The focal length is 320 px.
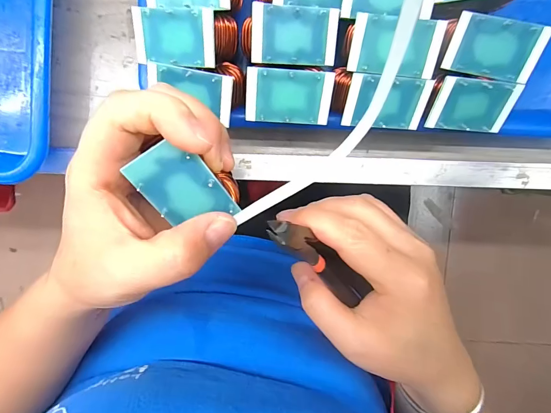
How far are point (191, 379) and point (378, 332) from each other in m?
0.118

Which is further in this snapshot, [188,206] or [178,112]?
[188,206]

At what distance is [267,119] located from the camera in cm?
19.1

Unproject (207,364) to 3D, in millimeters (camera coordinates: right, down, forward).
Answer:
(-48, 109, 223)

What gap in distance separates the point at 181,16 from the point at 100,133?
0.096 m

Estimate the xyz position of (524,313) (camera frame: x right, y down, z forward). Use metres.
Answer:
(0.883, 0.378, 1.169)

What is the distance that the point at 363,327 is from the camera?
0.550 feet

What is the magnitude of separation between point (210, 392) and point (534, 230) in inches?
50.15

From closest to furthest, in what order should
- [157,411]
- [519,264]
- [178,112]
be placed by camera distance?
[178,112]
[157,411]
[519,264]

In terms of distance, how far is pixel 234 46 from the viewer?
198mm

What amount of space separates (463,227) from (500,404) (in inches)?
25.20

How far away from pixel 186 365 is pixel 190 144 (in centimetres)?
16.5

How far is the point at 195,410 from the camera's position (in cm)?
17.4

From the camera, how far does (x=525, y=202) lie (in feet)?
3.496

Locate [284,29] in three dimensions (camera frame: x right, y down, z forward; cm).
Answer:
(0.5, -10.1, 17.7)

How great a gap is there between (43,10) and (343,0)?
0.193 meters

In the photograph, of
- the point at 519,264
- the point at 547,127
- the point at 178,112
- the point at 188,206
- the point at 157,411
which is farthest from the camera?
the point at 519,264

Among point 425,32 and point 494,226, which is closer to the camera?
point 425,32

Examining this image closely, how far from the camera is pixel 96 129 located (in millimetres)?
118

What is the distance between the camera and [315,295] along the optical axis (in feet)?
0.584

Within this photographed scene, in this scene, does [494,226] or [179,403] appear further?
[494,226]

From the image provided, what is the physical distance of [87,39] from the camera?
8.92 inches

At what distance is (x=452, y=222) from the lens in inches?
39.34
